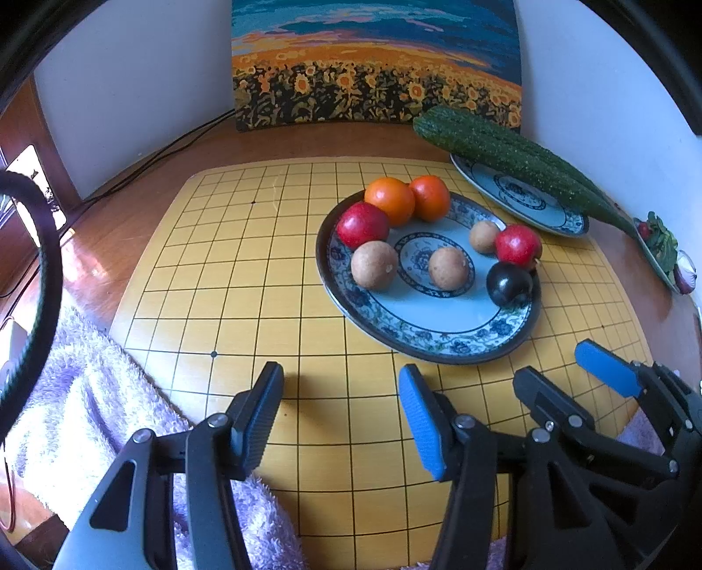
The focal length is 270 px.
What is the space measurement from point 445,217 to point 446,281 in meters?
0.079

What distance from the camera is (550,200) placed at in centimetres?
22.6

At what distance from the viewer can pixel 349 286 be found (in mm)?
149

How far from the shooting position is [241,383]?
0.124m

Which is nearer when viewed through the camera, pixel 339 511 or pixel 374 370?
pixel 339 511

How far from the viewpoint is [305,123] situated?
1.092 ft

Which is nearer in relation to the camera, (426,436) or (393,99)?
(426,436)

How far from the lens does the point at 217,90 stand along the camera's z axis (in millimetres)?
314

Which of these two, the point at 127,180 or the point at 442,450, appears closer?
the point at 442,450

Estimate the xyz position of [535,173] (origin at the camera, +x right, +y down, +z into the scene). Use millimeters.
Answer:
(192, -123, 191)

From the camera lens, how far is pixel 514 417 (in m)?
0.111

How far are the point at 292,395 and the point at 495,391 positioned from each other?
105mm

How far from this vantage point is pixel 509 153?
195 mm

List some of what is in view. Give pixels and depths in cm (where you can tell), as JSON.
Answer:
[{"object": "dark plum", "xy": [509, 283], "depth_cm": 13.0}, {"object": "blue-patterned plate", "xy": [439, 338], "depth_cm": 13.2}, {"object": "purple towel", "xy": [88, 408]}, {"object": "sunflower painting", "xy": [377, 66]}]

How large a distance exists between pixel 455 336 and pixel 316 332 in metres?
0.074

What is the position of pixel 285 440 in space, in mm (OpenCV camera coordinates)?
(-24, 64, 108)

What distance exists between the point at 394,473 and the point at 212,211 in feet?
0.746

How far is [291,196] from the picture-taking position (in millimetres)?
212
